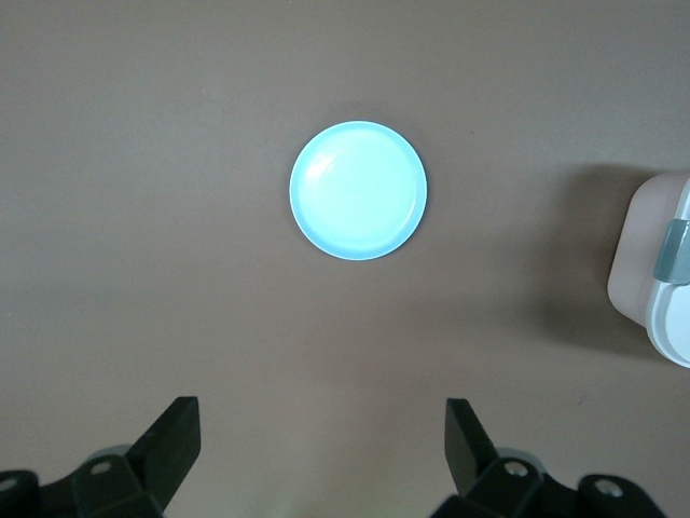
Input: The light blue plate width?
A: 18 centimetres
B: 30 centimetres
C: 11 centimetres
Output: A
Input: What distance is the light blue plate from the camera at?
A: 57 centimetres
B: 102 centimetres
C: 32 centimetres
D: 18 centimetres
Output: A
